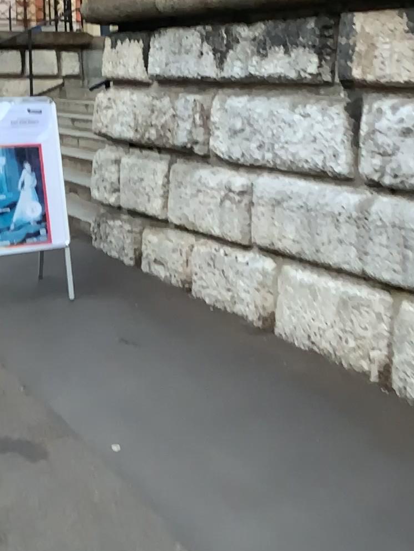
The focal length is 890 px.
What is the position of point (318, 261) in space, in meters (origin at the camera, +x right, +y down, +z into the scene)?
(0.54, -0.07, 4.26)

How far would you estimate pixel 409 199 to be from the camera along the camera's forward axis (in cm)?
368

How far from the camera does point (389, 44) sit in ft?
12.4

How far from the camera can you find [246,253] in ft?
15.8

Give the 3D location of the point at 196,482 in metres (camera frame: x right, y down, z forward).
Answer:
(-0.03, 0.70, 3.12)

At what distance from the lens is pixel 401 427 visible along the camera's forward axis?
11.6 ft

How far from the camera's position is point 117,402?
3792 millimetres

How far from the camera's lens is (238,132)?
15.8 ft

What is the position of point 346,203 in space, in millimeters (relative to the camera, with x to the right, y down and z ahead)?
(647, -333, 4052)

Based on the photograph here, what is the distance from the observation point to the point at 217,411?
3680 millimetres

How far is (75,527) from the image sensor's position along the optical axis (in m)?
2.88

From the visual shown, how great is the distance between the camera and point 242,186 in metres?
4.80
